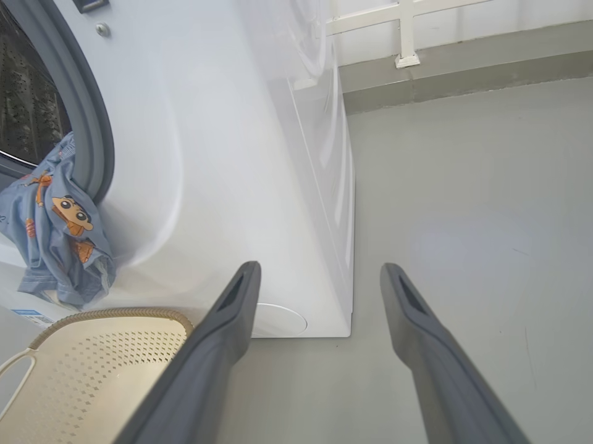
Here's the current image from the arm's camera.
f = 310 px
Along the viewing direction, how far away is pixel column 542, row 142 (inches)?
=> 22.7 in
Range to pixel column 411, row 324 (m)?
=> 0.077 m
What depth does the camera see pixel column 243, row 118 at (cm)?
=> 20.2 cm
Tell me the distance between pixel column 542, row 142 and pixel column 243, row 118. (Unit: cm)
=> 66.2 cm
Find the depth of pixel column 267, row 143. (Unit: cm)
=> 21.3 cm
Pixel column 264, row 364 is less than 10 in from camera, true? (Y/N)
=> N
